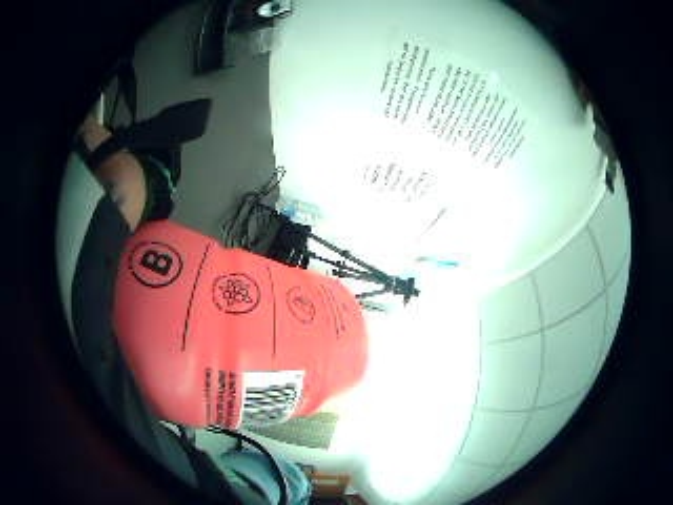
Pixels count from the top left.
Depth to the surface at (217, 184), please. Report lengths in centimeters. 24.8 centimeters
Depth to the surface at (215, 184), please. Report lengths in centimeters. 24.2 centimeters
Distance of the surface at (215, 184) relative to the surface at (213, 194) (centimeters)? 2.1 centimeters
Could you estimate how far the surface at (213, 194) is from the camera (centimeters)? 24.5 centimeters
